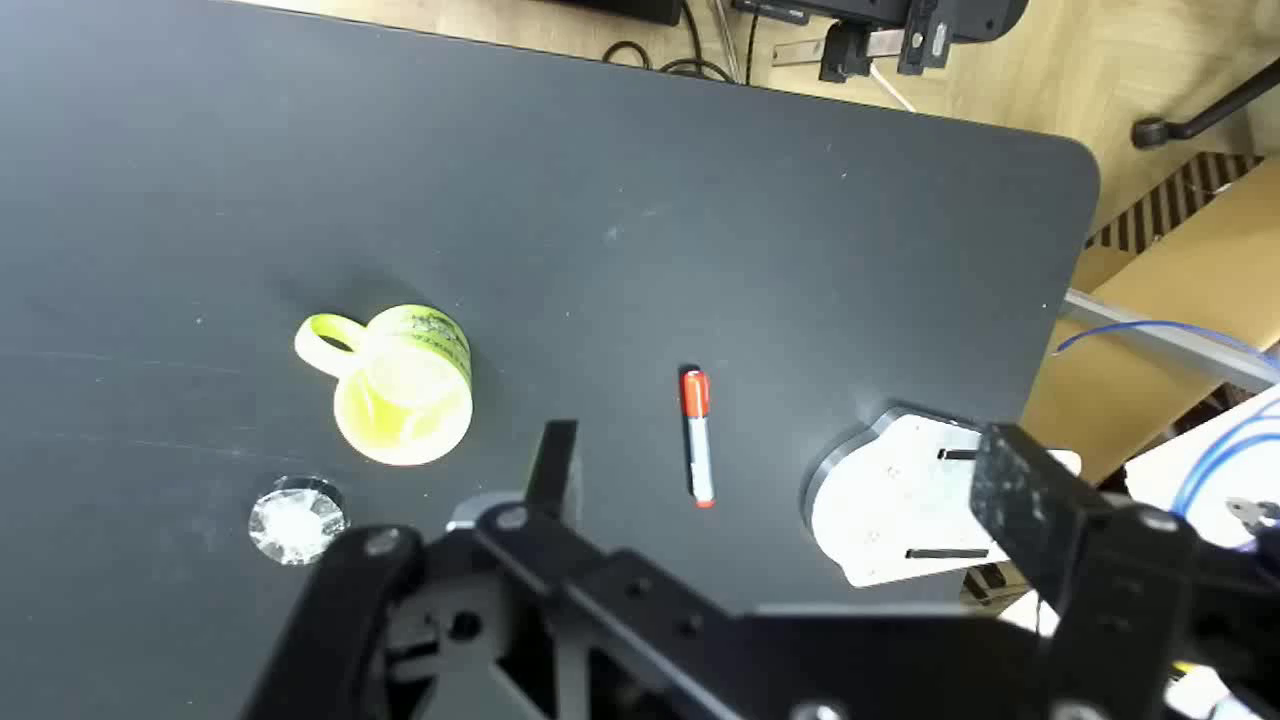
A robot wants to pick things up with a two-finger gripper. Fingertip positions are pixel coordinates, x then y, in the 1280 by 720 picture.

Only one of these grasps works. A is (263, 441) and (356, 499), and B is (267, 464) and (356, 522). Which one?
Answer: B

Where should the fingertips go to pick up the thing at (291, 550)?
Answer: [[245, 498], [345, 524]]

